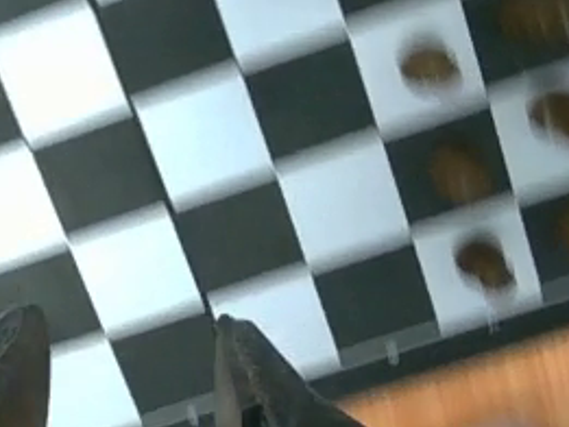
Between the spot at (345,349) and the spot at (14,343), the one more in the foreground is the spot at (14,343).
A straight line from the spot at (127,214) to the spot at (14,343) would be 0.19 m long.
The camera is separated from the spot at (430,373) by 0.33 m.
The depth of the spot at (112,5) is 0.29 m.
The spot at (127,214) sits 0.31 m from the camera.
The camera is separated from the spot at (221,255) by 0.31 m.
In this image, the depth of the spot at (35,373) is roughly 0.13 m.
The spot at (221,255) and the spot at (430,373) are 0.08 m apart.
